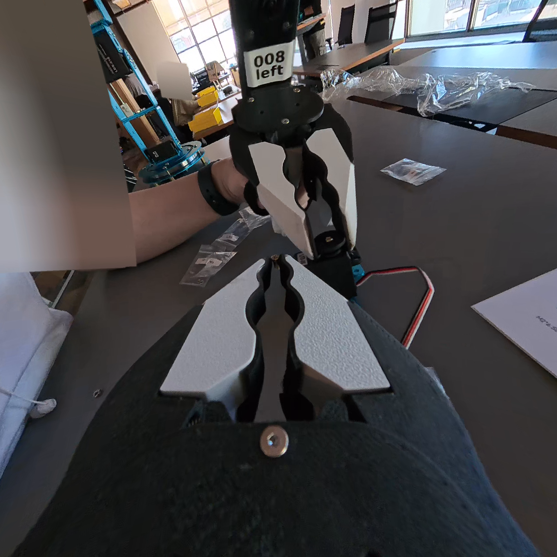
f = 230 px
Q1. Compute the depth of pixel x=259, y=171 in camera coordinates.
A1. About 16.6cm from the camera.

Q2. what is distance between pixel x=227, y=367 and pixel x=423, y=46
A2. The distance is about 527.7cm.

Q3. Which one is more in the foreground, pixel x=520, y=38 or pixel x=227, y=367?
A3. Pixel x=227, y=367 is in front.

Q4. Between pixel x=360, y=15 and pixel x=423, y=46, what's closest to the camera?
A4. Going with pixel x=423, y=46.

